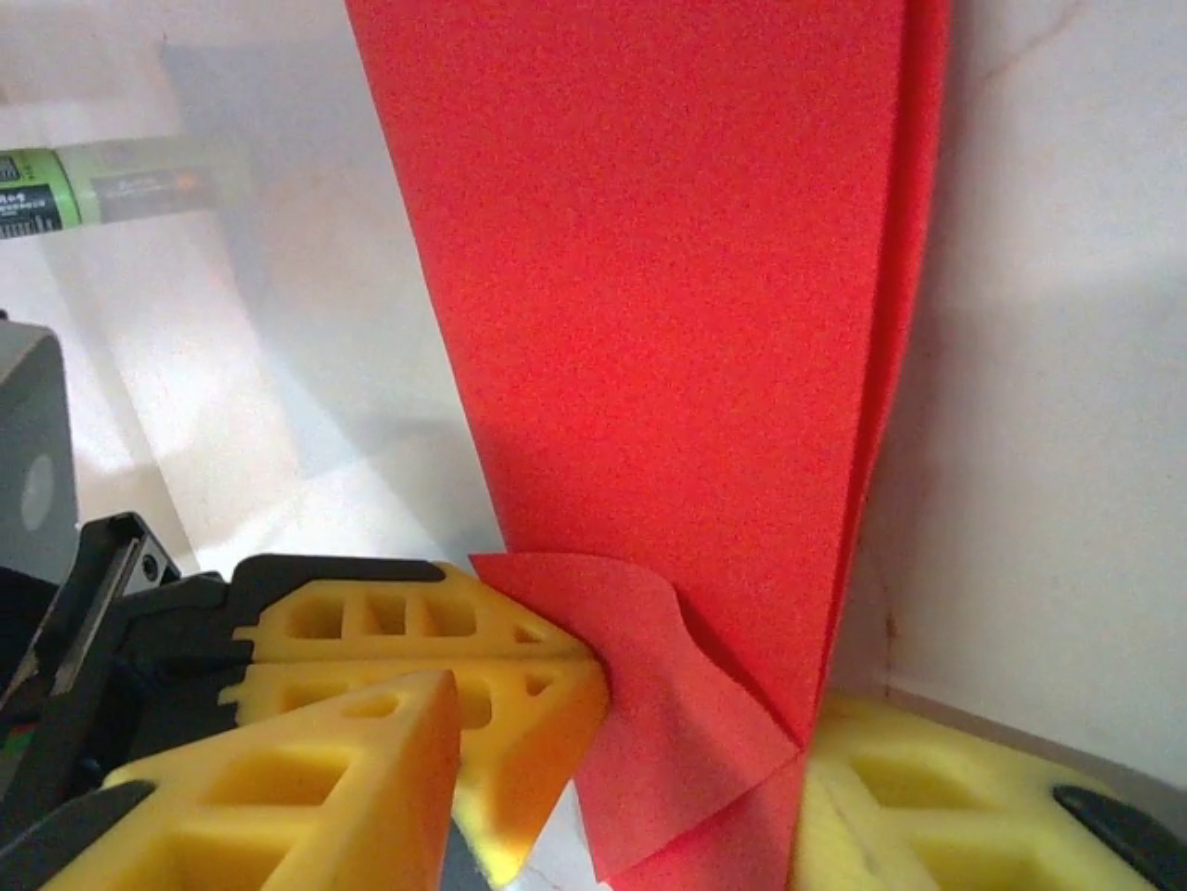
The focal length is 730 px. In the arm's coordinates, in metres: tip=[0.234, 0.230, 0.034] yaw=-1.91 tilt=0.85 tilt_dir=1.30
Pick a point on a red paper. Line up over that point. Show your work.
Red paper: at (620, 607)
Going straight down, the gripper lands at: (680, 650)
Error right in the image ≈ -0.014 m
Error up in the image ≈ -0.002 m
Image right, in the arm's axes = (cos(yaw), sin(yaw)) = (cos(-1.91), sin(-1.91)) = (-0.333, -0.943)
Image up, in the arm's axes = (-sin(yaw), cos(yaw)) = (0.943, -0.333)
Move = error right × image right + error up × image up = -0.014 × (-0.333, -0.943) + (-0.002) × (0.943, -0.333) = (0.003, 0.014) m
Goal = tip + move = (0.234, 0.230) + (0.003, 0.014) = (0.237, 0.244) m
Length of the move = √(0.003² + 0.014²) = 0.014 m
Already lined up (within 0.02 m)? 0.014 < 0.02, so yes
